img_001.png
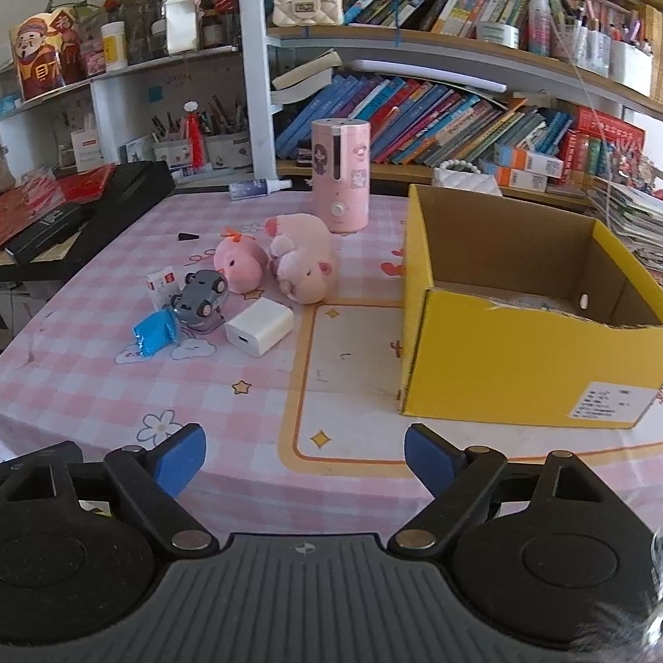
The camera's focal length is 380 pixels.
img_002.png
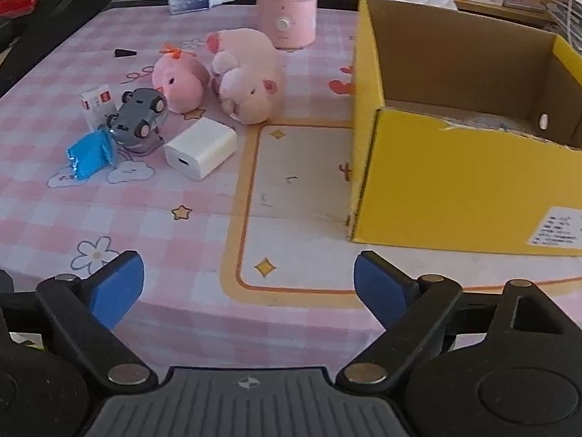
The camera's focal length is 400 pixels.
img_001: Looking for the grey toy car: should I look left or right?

left

